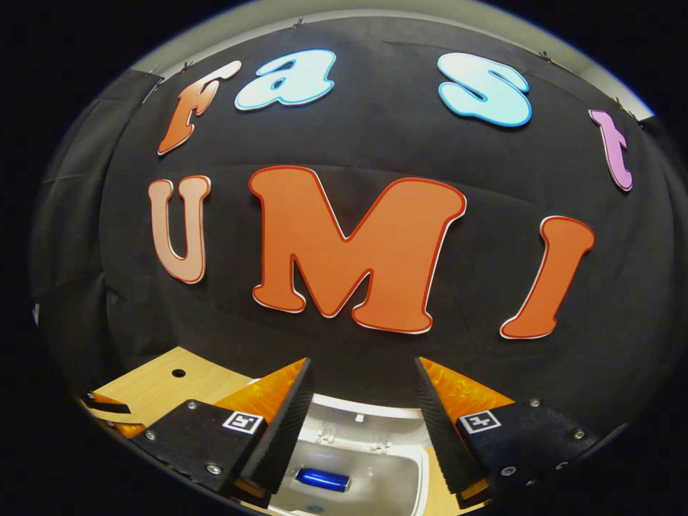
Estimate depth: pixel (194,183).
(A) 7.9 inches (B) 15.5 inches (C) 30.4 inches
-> B
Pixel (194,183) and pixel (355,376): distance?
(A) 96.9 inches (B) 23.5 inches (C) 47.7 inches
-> B
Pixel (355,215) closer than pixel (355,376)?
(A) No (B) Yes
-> B
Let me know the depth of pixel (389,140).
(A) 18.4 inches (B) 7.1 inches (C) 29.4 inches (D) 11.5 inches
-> D
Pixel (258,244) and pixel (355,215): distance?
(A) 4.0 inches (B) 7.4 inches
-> B
